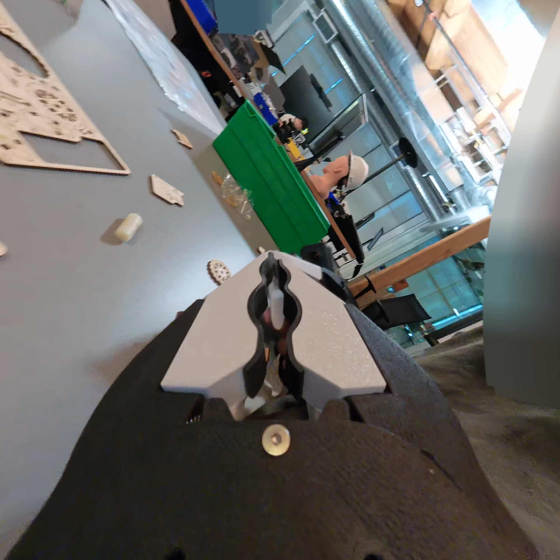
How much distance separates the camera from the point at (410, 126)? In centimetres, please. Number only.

440.5

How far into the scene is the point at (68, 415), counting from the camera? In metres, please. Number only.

0.101

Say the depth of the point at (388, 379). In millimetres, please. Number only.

67

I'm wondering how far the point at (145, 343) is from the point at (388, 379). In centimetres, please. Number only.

13.9

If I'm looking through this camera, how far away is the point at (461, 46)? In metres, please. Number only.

3.161

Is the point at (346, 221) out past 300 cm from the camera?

no

